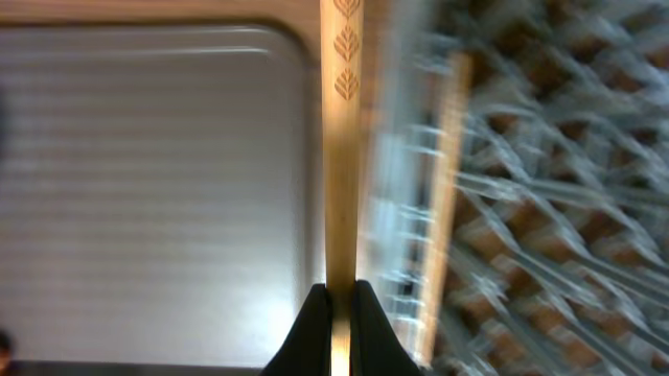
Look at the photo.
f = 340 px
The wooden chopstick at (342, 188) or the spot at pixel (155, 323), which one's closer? wooden chopstick at (342, 188)
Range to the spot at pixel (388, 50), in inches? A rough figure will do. 10
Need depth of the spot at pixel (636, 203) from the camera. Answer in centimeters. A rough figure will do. 25
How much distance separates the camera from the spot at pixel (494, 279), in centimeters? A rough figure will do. 28
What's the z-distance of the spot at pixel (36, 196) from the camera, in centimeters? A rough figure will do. 29
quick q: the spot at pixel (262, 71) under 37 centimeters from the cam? Yes.
